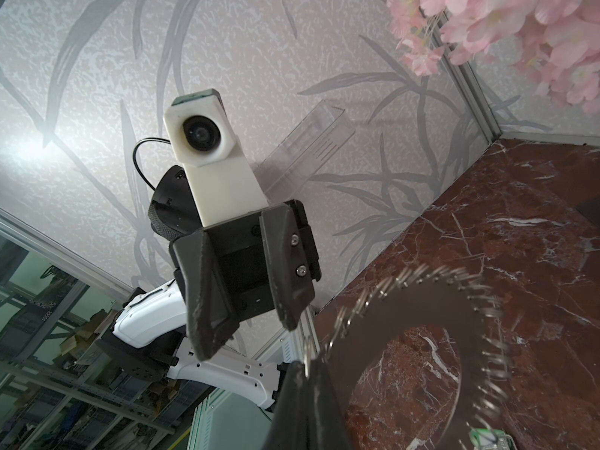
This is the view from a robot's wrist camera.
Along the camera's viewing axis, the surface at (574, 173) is 18.5 inches out.
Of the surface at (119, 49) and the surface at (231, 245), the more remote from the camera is the surface at (119, 49).
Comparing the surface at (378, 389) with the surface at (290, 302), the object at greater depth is the surface at (378, 389).
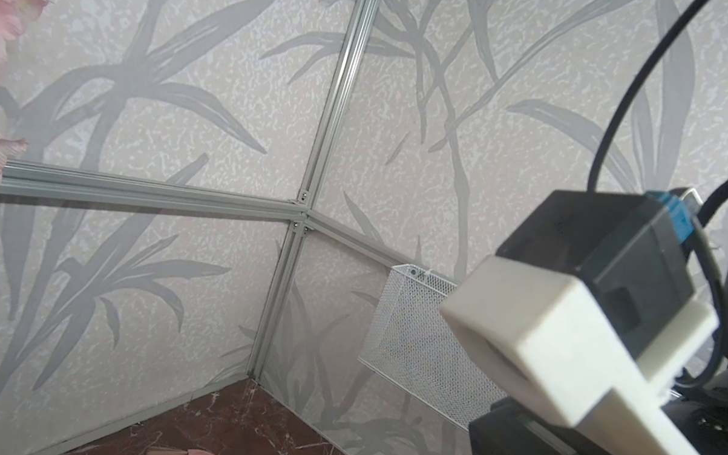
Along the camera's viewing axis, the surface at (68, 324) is 21.6 inches out.
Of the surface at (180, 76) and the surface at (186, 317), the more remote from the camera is the surface at (186, 317).
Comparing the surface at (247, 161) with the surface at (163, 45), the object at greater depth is the surface at (247, 161).
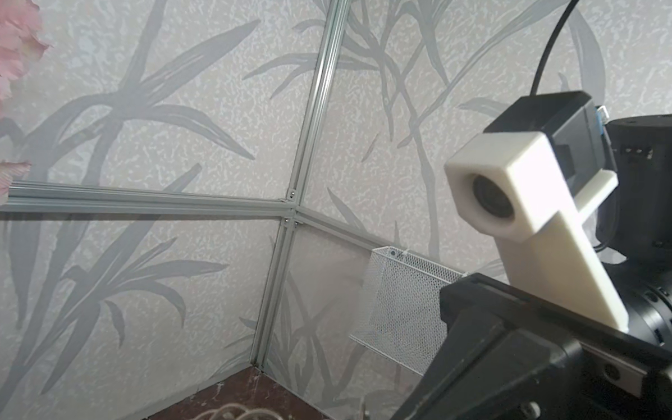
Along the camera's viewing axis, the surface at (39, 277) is 21.4 inches out.
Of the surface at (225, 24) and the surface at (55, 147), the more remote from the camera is the surface at (225, 24).
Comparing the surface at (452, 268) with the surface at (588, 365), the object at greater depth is the surface at (452, 268).
